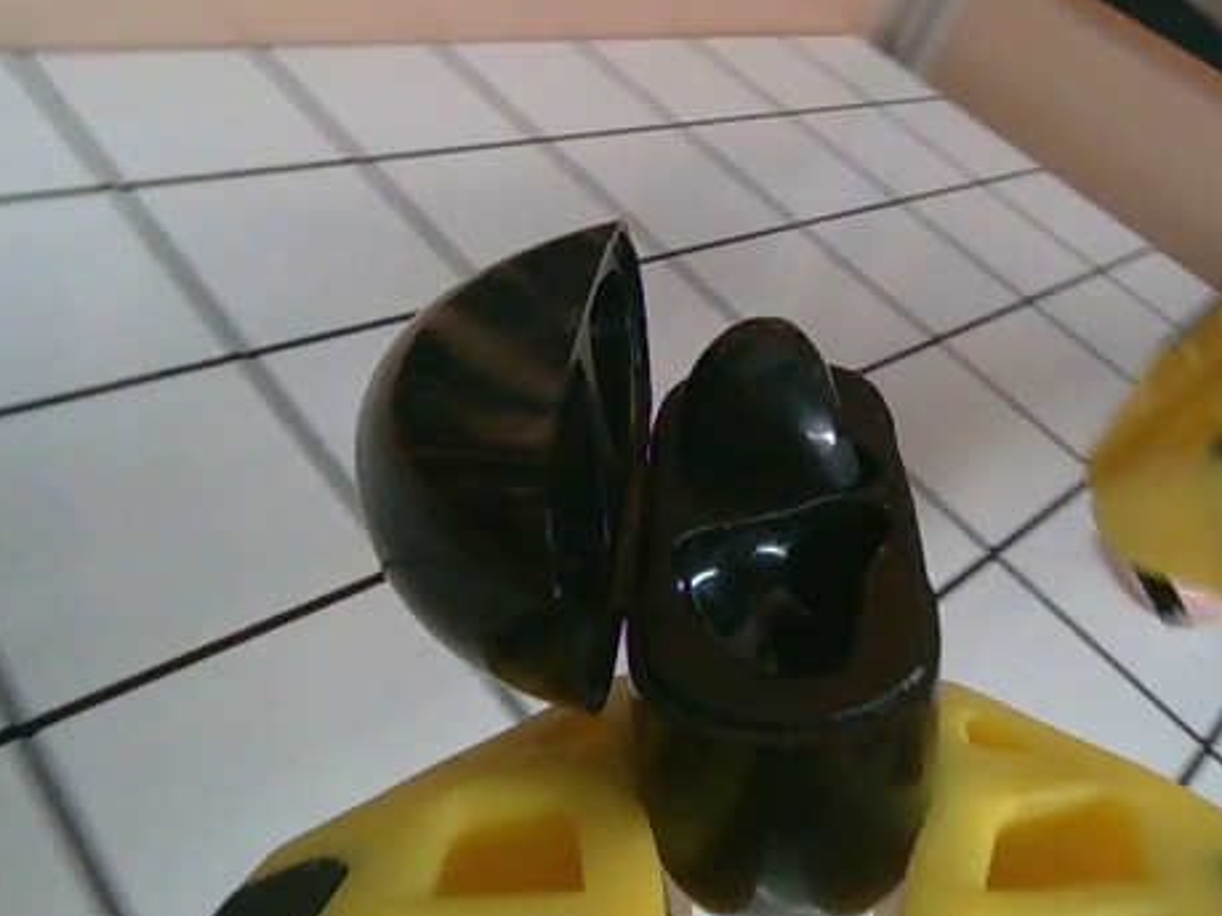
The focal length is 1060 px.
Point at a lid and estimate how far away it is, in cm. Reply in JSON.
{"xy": [504, 419], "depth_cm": 6.6}
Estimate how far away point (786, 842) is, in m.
0.064
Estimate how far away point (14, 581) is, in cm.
26.3
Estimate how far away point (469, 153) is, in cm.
49.8
